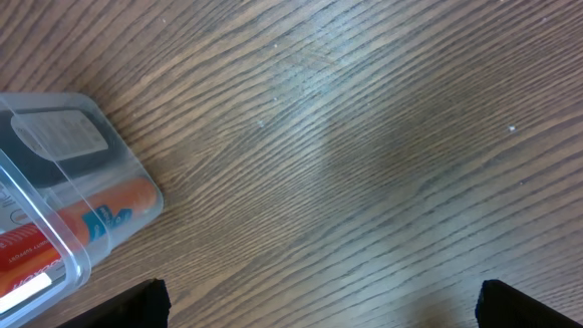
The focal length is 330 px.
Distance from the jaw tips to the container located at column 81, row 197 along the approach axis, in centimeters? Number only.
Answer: 9.8
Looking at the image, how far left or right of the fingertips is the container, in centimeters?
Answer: 14.2 to the left
